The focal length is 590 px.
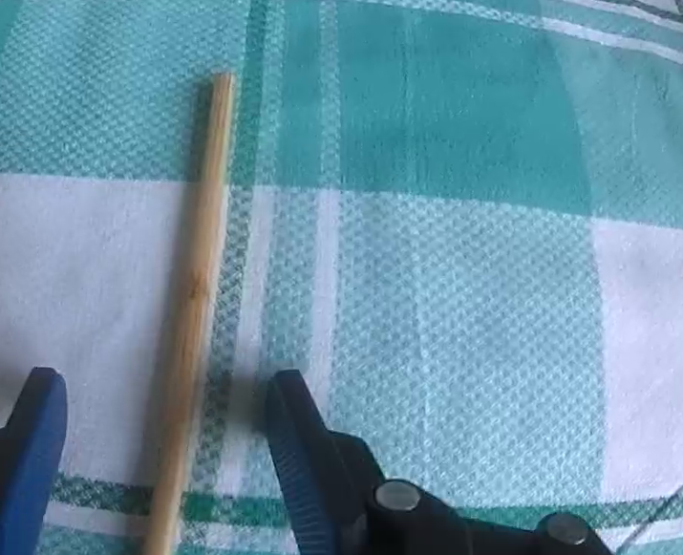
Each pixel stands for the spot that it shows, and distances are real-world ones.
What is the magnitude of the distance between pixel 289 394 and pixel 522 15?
0.151 meters

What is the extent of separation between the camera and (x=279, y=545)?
11.9 cm

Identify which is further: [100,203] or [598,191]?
[598,191]

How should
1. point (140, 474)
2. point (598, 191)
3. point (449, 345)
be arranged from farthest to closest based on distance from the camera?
point (598, 191), point (449, 345), point (140, 474)

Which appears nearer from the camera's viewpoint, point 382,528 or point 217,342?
point 382,528

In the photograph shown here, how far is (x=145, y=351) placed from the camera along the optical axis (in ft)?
0.422

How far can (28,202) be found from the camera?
0.136m

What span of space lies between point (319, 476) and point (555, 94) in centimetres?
14.0

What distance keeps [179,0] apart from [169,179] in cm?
6.7

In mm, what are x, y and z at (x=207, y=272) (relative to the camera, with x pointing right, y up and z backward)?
(-32, 1, -136)

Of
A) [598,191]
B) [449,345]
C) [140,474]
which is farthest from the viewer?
[598,191]

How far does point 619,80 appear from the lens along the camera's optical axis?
0.590 feet

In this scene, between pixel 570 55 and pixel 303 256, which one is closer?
pixel 303 256

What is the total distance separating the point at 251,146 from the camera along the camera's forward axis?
151mm

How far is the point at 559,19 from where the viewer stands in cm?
18.6

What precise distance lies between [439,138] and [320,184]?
1.49 inches

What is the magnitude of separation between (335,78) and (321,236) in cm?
5.0

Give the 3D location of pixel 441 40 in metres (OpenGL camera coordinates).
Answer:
(0.035, 0.072, -0.173)

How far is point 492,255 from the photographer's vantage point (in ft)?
0.492

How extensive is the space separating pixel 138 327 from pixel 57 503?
0.046 meters

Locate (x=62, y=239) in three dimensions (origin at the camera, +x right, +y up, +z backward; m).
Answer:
(-0.069, 0.009, -0.135)

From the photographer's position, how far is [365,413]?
13.2cm

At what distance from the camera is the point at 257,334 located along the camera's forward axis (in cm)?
13.4
